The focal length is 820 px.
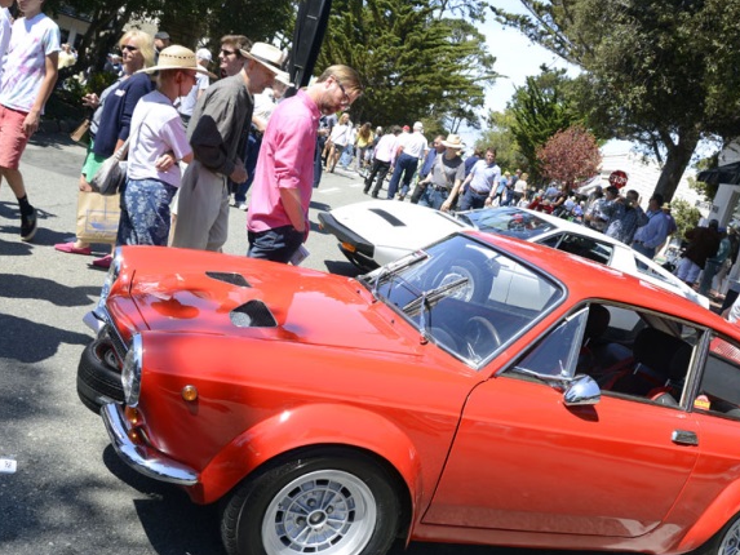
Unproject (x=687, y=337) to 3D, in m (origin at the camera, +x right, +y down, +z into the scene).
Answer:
(1.62, 0.31, 4.09)

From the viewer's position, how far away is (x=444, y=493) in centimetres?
339

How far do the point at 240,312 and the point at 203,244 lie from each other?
2.48 meters

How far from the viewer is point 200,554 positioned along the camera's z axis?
11.3 ft

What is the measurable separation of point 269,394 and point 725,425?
232 cm

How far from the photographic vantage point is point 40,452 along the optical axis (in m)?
3.90

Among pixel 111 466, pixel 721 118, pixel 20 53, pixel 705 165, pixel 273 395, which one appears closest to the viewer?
pixel 273 395

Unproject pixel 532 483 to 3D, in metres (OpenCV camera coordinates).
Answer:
(0.71, 0.89, 3.52)

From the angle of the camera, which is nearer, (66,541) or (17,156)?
(66,541)

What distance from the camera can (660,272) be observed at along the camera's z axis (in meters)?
9.43

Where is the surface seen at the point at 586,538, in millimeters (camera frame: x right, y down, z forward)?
(1021, 1232, 3794)

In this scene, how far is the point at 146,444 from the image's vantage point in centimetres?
314

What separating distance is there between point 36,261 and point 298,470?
4.52 meters

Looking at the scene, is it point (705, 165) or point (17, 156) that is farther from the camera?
point (705, 165)

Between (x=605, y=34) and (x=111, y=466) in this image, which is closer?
(x=111, y=466)

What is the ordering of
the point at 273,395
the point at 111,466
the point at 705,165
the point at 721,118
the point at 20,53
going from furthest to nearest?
the point at 705,165 > the point at 721,118 > the point at 20,53 > the point at 111,466 > the point at 273,395

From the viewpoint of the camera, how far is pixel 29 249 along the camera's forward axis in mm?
7114

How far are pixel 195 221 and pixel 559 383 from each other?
3.17m

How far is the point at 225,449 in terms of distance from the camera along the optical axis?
3055mm

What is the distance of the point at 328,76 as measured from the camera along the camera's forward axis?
200 inches

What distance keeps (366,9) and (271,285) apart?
159 feet

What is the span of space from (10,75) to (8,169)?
0.75 metres

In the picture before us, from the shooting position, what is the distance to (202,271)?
13.7ft
